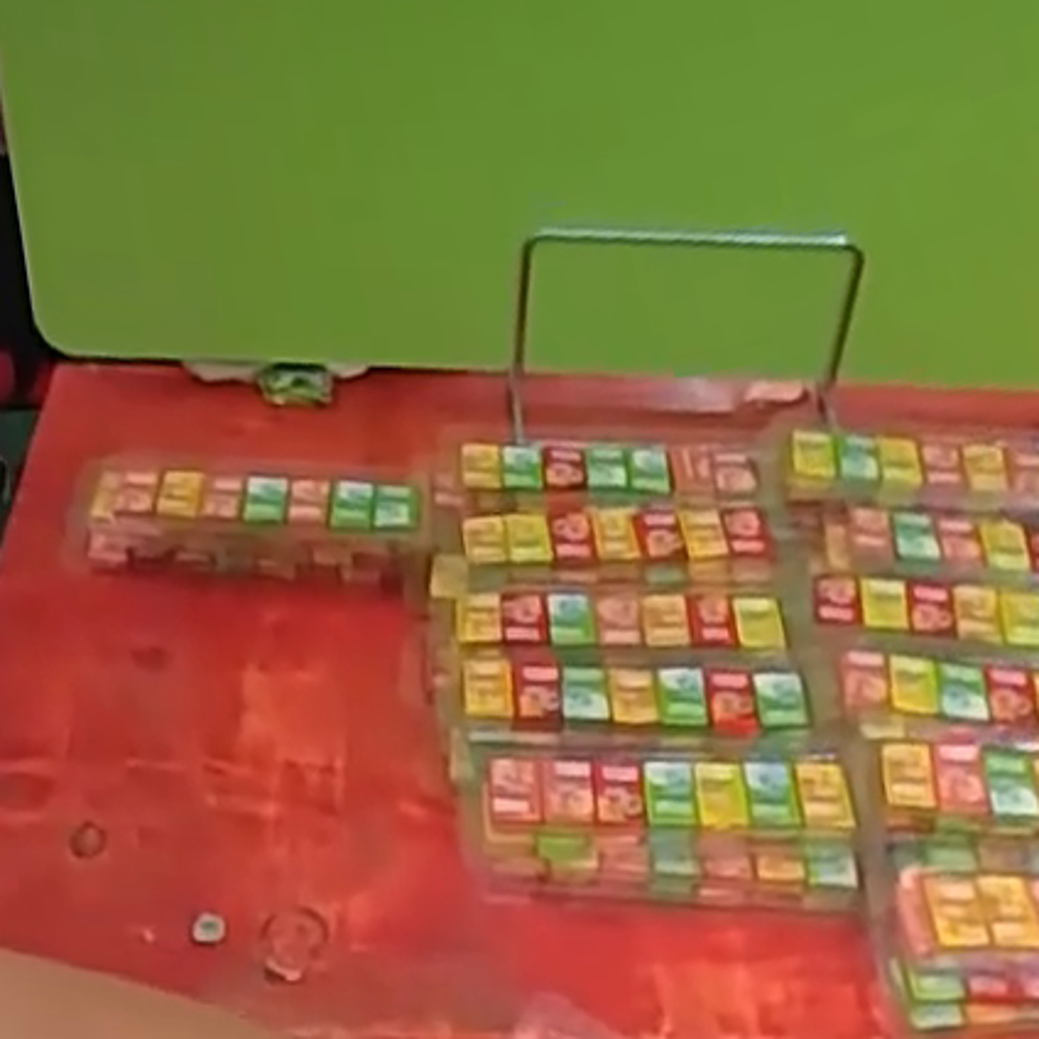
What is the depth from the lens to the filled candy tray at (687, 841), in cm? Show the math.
Edges: (470, 825), (857, 827)
Physical size across the line of sight ≈ 13.1 cm
Size in pixels = √((857 − 470)² + (827 − 825)²) = 387 px
Focal length ≈ 1630 px
Distance from the camera = focal length × physical size / size in pixels = 1630 × 13.1 / 387 = 55.2 cm
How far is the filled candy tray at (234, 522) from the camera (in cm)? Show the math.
Edges: (82, 513), (423, 535)
Physical size across the line of sight ≈ 14.0 cm
Size in pixels = √((423 − 82)² + (535 − 513)²) = 342 px
Distance from the camera = focal length × physical size / size in pixels = 1630 × 14.0 / 342 = 66.7 cm
